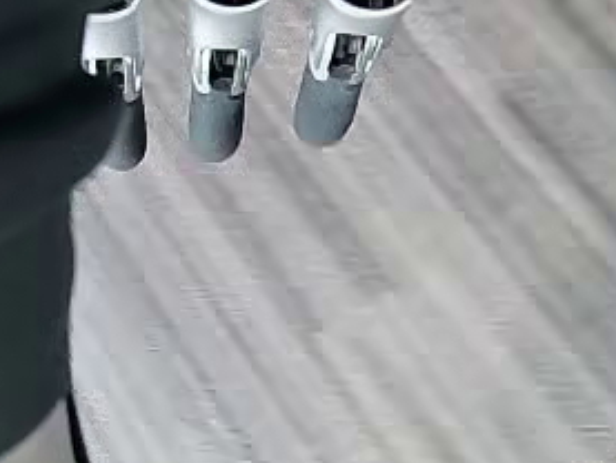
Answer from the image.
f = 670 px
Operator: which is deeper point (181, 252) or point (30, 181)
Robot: point (181, 252)
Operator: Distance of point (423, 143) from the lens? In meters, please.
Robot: 0.605
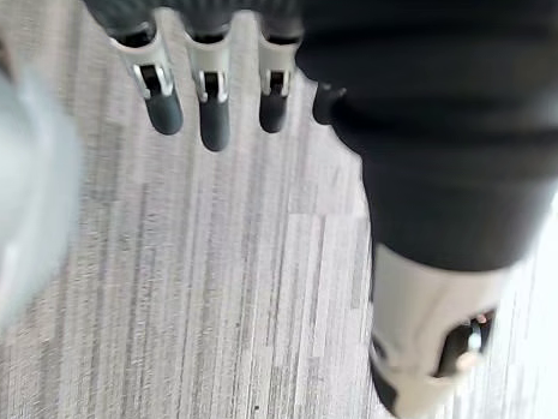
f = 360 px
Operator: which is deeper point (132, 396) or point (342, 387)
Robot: point (342, 387)
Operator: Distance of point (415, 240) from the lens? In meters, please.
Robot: 0.074
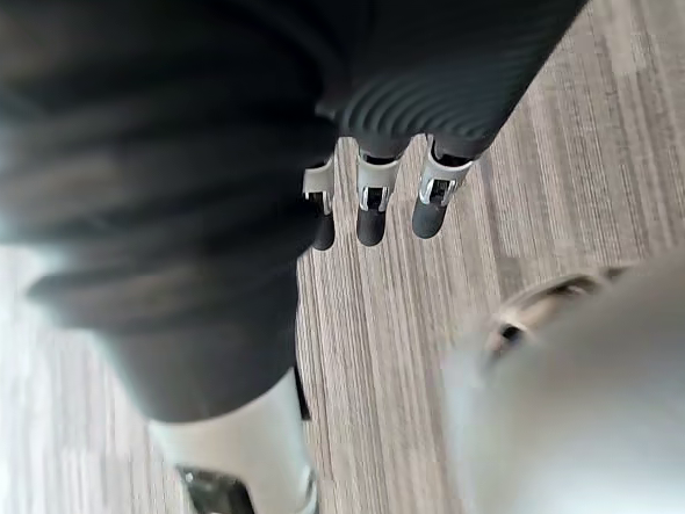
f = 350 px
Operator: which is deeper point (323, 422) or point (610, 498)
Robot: point (323, 422)
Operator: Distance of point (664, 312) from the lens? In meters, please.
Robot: 0.137
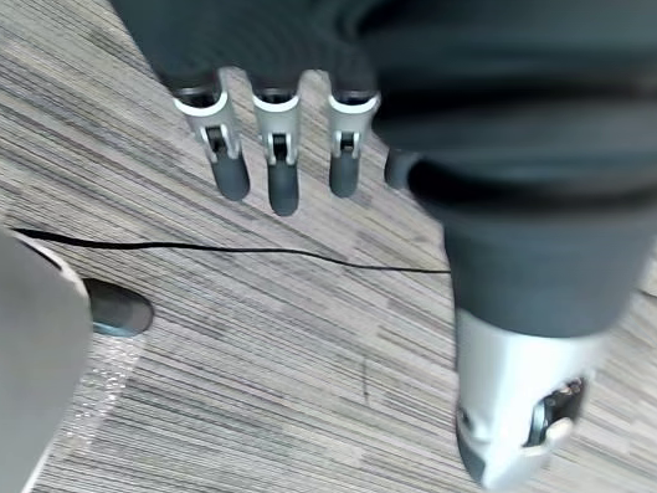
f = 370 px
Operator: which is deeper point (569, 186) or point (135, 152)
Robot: point (135, 152)
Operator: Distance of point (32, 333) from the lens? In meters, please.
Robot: 0.139
